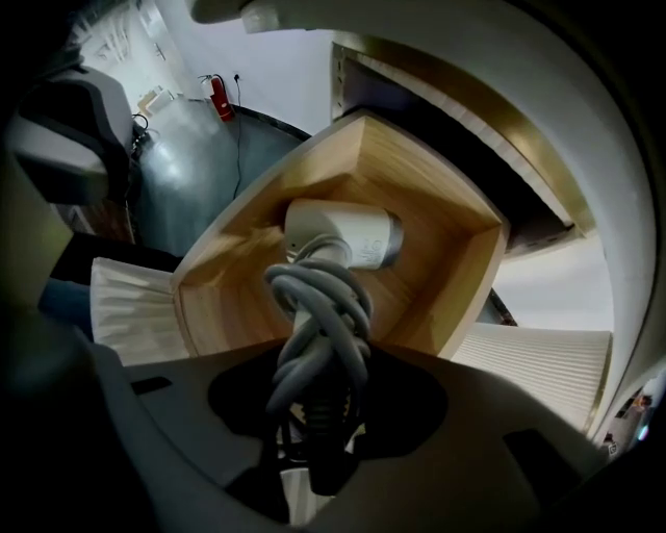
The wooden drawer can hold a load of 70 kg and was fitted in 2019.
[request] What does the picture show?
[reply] A wide-angle view looks down into an open wooden drawer holding a cream hair dryer with a thick grey cord wrapped around it.
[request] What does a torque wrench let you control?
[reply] It lets you control how tightly a bolt or nut is turned.
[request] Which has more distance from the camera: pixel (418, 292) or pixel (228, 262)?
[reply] Of pixel (228, 262) and pixel (418, 292), the more remote from the camera is pixel (418, 292).
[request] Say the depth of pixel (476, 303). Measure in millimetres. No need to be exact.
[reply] In this image, the depth of pixel (476, 303) is roughly 108 millimetres.
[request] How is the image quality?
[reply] Slightly soft, with dark edges and fisheye distortion.
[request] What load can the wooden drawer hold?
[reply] The wooden drawer can hold 70 kg.
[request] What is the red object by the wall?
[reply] It looks like a fire extinguisher.
